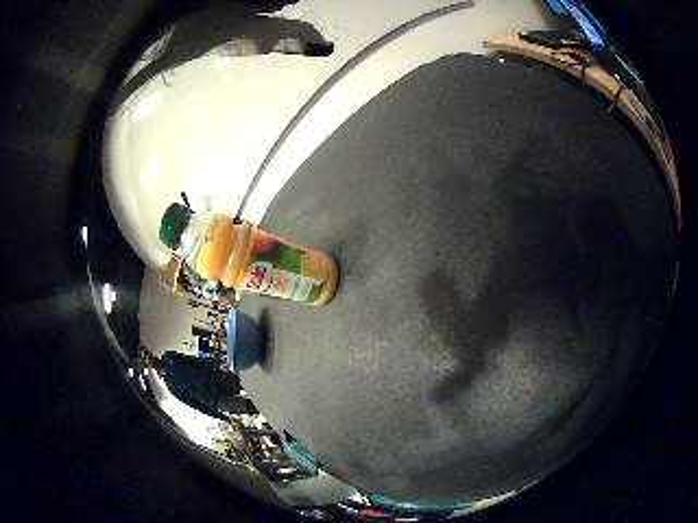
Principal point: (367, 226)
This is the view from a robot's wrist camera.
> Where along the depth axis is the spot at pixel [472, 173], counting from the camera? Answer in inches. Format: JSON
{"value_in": 6.1}
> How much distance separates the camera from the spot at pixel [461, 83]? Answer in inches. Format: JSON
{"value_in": 9.6}
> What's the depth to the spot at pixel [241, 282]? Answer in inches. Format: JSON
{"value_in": 4.5}
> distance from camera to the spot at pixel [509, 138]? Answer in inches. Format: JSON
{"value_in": 5.5}
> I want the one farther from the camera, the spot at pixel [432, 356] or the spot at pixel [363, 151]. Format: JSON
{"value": "spot at pixel [363, 151]"}
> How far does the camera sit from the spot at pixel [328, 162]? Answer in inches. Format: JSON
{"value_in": 17.7}
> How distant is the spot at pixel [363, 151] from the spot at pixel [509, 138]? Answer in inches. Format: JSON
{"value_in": 10.6}
